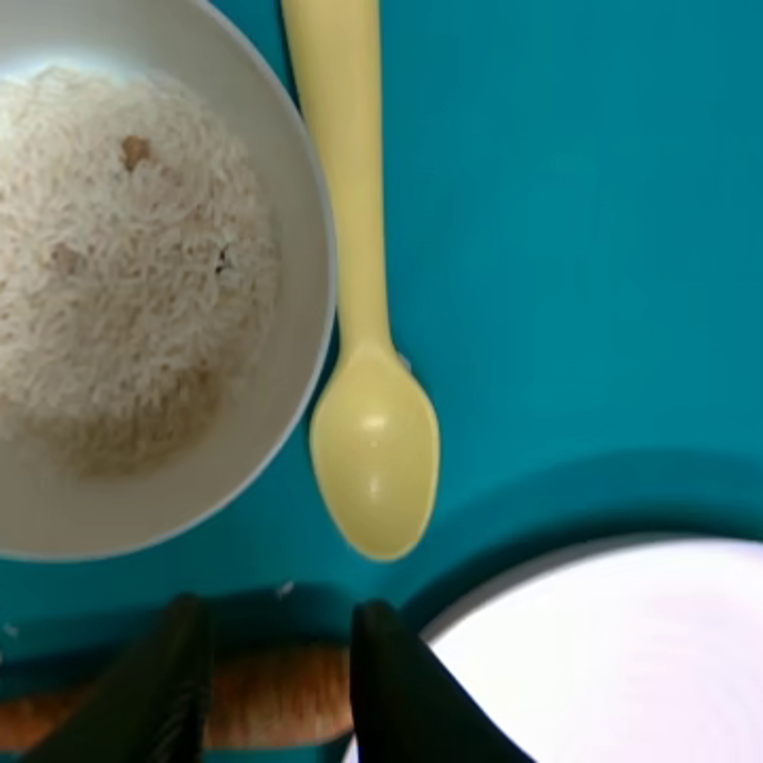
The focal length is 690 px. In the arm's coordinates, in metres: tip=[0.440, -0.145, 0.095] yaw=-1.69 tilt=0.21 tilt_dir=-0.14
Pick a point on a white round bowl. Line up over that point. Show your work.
White round bowl: at (679, 649)
Spot straight below the gripper: (278, 422)
Gap right in the picture ≈ 0.119 m
Gap up in the picture ≈ -0.069 m
Picture right, in the arm's axes = (cos(yaw), sin(yaw)) = (cos(-1.69), sin(-1.69)) = (-0.119, -0.993)
Picture up, in the arm's axes = (-sin(yaw), cos(yaw)) = (0.993, -0.119)
Move = gap right × picture right + gap up × picture up = 0.119 × (-0.119, -0.993) + (-0.069) × (0.993, -0.119) = (-0.083, -0.110) m
Goal = tip + move = (0.440, -0.145) + (-0.083, -0.110) = (0.357, -0.255) m
Length of the move = √((-0.083)² + (-0.110)²) = 0.138 m
Lined up before moving (within 0.02 m)? 0.138 ≥ 0.02, so no
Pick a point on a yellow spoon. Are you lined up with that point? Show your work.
Yellow spoon: at (374, 427)
Spot straight below the gripper: (278, 422)
Gap right in the picture ≈ 0.024 m
Gap up in the picture ≈ 0.003 m
Picture right, in the arm's axes = (cos(yaw), sin(yaw)) = (cos(-1.69), sin(-1.69)) = (-0.119, -0.993)
Picture up, in the arm's axes = (-sin(yaw), cos(yaw)) = (0.993, -0.119)
Move = gap right × picture right + gap up × picture up = 0.024 × (-0.119, -0.993) + 0.003 × (0.993, -0.119) = (0.000, -0.024) m
Goal = tip + move = (0.440, -0.145) + (0.000, -0.024) = (0.440, -0.169) m
Length of the move = √(0.000² + (-0.024)²) = 0.024 m
Lined up (within 0.02 m)? 0.024 ≥ 0.02, so no
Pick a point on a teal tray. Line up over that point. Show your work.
Teal tray: at (675, 160)
Spot straight below the gripper: (278, 422)
Gap right in the picture ≈ 0.097 m
Gap up in the picture ≈ 0.069 m
Picture right, in the arm's axes = (cos(yaw), sin(yaw)) = (cos(-1.69), sin(-1.69)) = (-0.119, -0.993)
Picture up, in the arm's axes = (-sin(yaw), cos(yaw)) = (0.993, -0.119)
Move = gap right × picture right + gap up × picture up = 0.097 × (-0.119, -0.993) + 0.069 × (0.993, -0.119) = (0.057, -0.105) m
Goal = tip + move = (0.440, -0.145) + (0.057, -0.105) = (0.497, -0.250) m
Length of the move = √(0.057² + (-0.105)²) = 0.119 m
Lined up before moving (within 0.02 m)? 0.119 ≥ 0.02, so no
